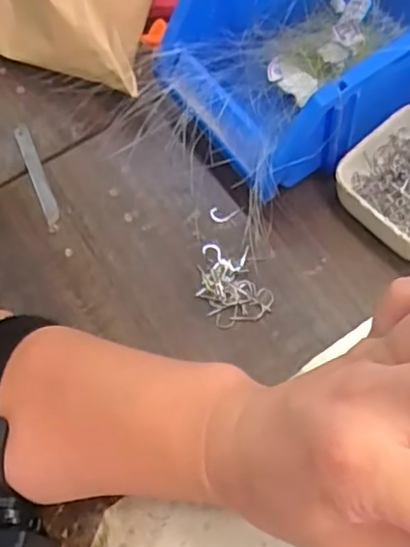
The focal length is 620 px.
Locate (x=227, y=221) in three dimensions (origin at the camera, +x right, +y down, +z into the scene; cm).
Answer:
(1.5, -3.2, 40.6)

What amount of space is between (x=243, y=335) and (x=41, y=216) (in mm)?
153

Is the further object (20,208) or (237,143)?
(20,208)

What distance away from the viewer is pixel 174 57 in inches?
16.09

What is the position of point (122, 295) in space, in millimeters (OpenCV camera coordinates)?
(-50, 15, 391)

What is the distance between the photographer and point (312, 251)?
0.391 m

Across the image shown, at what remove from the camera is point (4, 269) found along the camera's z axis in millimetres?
405

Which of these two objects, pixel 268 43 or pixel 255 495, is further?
pixel 268 43

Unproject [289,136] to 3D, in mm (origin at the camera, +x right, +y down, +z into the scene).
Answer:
(49, -76, 360)

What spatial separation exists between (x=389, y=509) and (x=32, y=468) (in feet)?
0.555

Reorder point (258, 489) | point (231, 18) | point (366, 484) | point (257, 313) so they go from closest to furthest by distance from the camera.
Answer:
point (366, 484) → point (258, 489) → point (257, 313) → point (231, 18)

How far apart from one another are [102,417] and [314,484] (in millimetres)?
106

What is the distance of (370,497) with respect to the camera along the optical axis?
192mm

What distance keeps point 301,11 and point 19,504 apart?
35.6cm

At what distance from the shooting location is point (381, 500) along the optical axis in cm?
19.1

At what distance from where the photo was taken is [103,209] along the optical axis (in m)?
0.416

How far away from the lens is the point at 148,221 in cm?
41.1

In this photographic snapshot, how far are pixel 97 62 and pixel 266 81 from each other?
0.346 feet

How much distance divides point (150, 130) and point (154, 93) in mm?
28

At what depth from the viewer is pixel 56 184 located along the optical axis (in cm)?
43.3

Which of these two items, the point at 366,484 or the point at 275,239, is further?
the point at 275,239

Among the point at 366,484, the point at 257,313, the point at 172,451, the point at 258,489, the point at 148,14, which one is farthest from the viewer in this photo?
the point at 148,14

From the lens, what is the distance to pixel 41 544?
291mm
